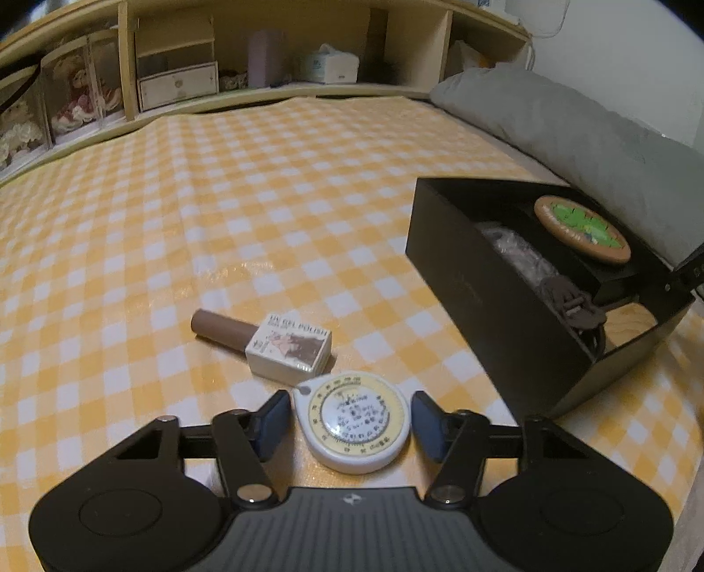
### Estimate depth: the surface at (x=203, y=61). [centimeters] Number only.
46.3

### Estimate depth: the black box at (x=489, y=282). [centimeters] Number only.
16.8

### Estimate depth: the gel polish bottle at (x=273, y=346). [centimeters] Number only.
16.7

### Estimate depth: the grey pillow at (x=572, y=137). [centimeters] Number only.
41.6

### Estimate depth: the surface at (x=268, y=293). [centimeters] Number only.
21.8

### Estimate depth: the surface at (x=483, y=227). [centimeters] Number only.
26.1

